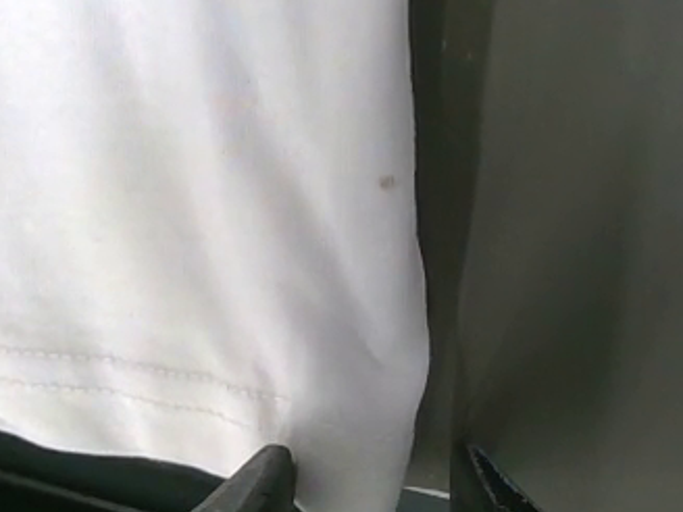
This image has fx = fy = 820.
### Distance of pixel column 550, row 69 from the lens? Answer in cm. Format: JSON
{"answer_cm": 12.1}

